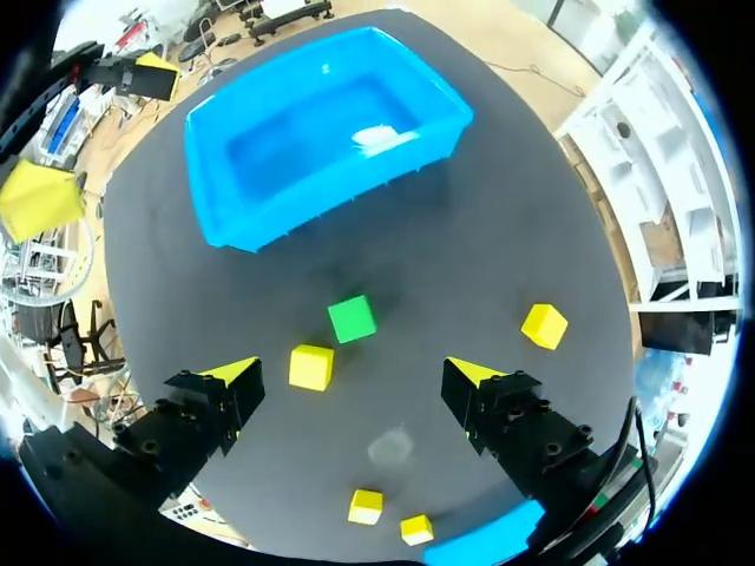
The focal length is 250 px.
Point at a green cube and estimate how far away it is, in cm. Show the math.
Location: (352, 318)
Edge pixels: (346, 301), (358, 337)
Apparent size = sqrt((358 - 346)^2 + (337 - 301)^2) = 38 px
Real size: about 2.9 cm
Depth = focal length * real size / apparent size = 250 * 2.9 / 38 = 19.1 cm
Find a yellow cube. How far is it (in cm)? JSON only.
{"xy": [310, 370], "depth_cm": 18.3}
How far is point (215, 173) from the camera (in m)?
0.199
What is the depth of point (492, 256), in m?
0.207
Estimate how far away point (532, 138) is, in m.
0.211
